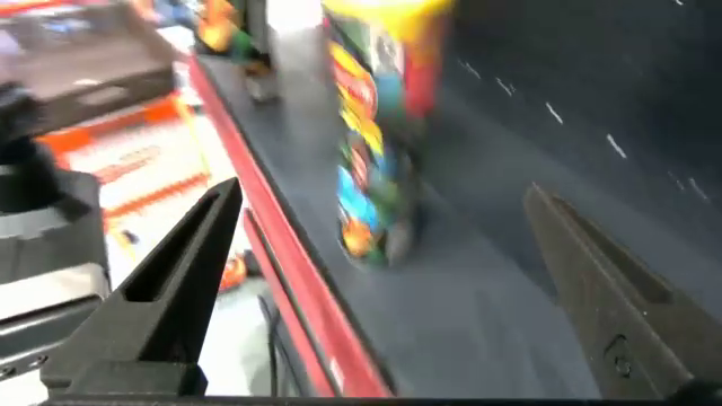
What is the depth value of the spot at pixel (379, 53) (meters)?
0.196 m.

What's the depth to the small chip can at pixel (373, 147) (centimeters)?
24.0 cm.

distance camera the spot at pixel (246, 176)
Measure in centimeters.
40.9 cm.

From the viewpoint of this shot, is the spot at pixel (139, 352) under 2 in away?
No.

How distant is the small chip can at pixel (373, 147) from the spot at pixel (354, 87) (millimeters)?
41 mm.

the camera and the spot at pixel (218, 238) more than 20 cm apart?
No.

